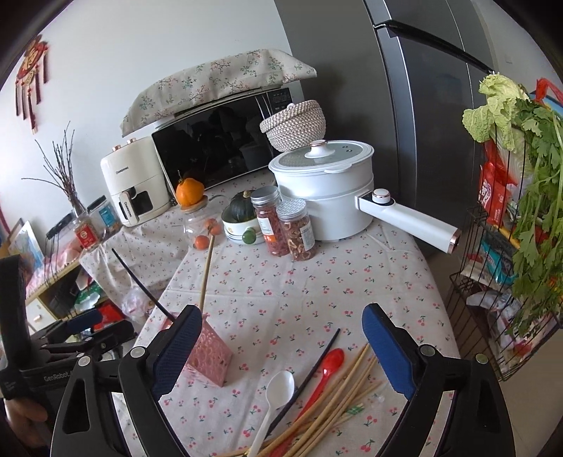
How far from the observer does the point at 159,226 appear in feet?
2.226

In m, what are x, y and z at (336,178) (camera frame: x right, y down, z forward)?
(0.095, -0.124, 0.370)

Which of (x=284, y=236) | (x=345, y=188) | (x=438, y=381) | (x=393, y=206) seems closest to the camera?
(x=438, y=381)

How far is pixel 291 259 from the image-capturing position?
46.9 centimetres

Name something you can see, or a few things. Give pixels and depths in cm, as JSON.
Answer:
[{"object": "white spoon", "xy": [276, 394], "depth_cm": 24.4}, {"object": "black chopstick", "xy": [317, 365], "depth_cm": 26.7}, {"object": "long handle", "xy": [413, 225], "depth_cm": 30.5}]

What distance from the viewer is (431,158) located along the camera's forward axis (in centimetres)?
46.4

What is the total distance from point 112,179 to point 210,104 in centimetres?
42.2

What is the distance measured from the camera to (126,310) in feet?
2.045

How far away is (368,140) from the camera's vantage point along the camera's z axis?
596 millimetres

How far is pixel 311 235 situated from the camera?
1.412 ft

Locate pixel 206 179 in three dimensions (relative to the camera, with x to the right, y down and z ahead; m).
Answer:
(-0.241, -0.213, 0.628)

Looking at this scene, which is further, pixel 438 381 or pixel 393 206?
pixel 393 206

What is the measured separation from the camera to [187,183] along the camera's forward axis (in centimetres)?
50.4

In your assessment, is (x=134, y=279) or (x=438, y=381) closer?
(x=438, y=381)

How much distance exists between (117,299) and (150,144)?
2.173 feet

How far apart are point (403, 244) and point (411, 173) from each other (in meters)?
0.229

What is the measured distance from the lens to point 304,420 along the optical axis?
0.655 ft
